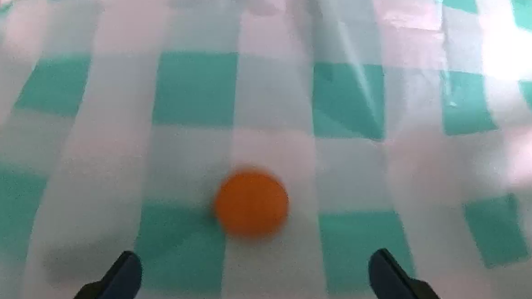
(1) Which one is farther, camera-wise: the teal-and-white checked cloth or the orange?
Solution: The teal-and-white checked cloth
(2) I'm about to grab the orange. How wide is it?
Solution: 40mm
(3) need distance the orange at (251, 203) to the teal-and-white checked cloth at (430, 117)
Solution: 162mm
